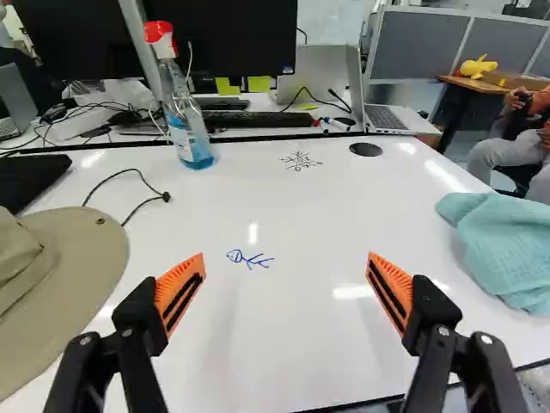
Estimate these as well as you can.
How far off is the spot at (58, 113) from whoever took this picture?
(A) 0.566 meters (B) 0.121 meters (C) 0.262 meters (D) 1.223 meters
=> (A)
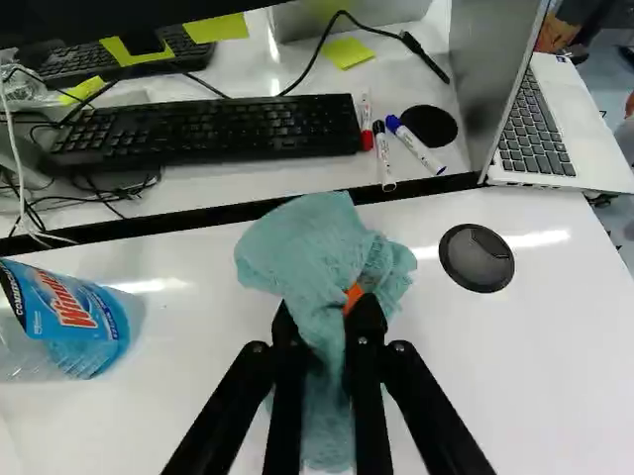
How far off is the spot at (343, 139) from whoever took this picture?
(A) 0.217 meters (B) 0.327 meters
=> (B)
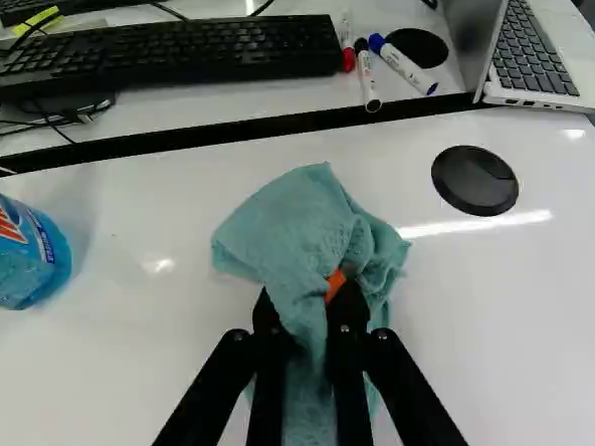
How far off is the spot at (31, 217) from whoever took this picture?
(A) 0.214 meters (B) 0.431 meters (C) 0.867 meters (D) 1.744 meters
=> (A)
